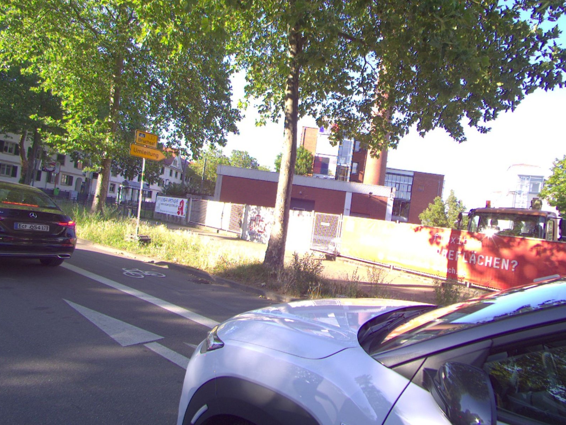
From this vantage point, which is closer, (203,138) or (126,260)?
(126,260)

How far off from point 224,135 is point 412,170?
50238 millimetres

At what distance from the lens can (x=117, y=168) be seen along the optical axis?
6867cm

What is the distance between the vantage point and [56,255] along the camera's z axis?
6.12 m

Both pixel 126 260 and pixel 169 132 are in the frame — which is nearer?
pixel 126 260

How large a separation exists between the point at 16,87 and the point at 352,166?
156ft

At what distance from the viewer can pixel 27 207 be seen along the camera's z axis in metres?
6.16

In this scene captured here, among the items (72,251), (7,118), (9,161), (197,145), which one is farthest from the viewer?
(9,161)

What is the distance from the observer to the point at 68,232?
6.27 m

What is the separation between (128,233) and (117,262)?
13.7ft

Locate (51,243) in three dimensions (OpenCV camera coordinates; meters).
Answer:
(-3.84, 0.50, 6.04)

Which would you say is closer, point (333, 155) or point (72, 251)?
point (72, 251)

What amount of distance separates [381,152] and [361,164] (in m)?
54.0

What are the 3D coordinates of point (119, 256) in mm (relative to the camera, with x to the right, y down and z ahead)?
(-4272, 1131, 9424)

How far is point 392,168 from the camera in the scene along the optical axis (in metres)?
61.6

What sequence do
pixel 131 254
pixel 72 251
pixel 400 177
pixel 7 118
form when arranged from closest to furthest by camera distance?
1. pixel 72 251
2. pixel 131 254
3. pixel 7 118
4. pixel 400 177

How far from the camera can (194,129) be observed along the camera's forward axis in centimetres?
1991

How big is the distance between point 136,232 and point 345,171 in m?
49.5

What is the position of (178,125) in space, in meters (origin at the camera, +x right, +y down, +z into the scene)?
(-6.18, -4.99, 21.43)

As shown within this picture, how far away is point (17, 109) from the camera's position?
28894 mm

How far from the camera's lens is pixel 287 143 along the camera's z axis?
8.13 m

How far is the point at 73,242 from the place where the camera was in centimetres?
633

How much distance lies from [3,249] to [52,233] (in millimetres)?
713
